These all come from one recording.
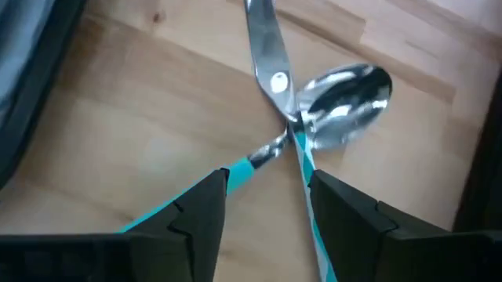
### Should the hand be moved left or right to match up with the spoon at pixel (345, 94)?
Right.

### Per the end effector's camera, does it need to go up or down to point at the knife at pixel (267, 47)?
Up.

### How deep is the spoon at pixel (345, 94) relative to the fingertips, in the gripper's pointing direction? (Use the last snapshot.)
43 millimetres.

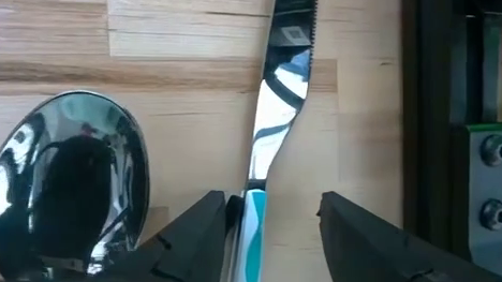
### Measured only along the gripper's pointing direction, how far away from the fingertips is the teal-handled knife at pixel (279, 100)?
12 millimetres.

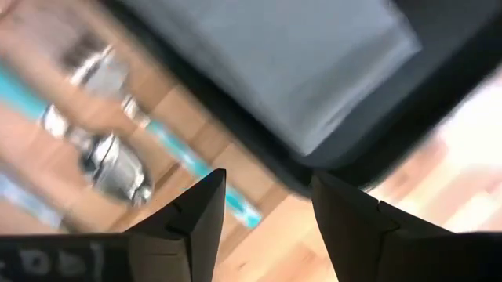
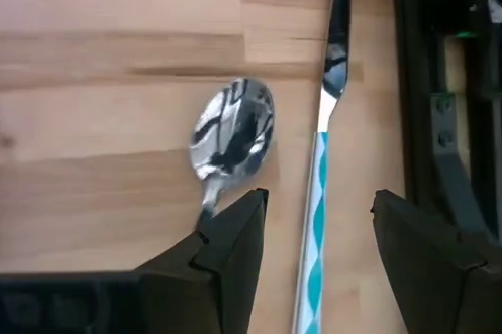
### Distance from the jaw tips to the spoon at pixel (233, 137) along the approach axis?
69 millimetres.

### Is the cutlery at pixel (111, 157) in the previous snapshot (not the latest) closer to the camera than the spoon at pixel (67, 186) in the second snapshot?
No.

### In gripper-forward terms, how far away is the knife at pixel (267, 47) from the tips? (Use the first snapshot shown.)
54 millimetres.

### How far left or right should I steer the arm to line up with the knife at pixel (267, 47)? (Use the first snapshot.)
2 millimetres left.

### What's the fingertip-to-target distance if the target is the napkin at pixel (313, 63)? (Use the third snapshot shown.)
115 millimetres.

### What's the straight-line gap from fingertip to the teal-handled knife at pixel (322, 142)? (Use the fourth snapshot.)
89 millimetres.

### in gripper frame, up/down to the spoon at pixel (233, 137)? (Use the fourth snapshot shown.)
3 millimetres up.

